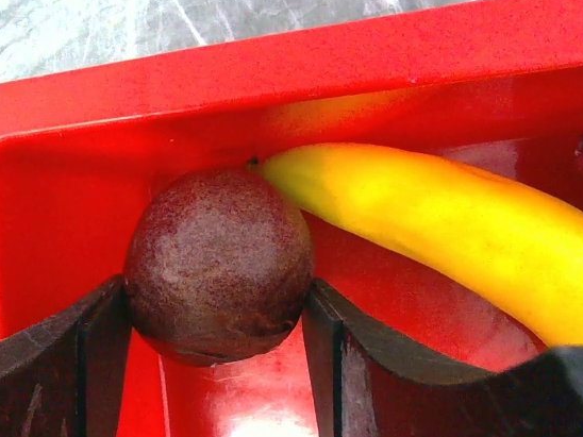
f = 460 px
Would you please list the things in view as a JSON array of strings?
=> ["round dark purple object", "banana", "red tray", "dark gripper fingers", "grey streaked surface"]
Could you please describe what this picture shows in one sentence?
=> A gripper's dark fingers are around a round, dark purple object beside a yellow banana in a red tray, which sits on a grey, streaked surface.
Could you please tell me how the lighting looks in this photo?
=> The lighting is bright, with a glare on the floor of the tray near the bottom of the photo.
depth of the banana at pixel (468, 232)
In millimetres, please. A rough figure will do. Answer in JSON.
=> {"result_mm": 126}
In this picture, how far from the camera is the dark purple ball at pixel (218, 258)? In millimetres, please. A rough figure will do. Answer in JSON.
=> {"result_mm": 111}
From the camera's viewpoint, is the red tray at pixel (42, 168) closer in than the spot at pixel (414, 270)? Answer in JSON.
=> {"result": true}
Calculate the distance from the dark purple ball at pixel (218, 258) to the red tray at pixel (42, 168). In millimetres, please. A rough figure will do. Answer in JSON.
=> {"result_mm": 56}
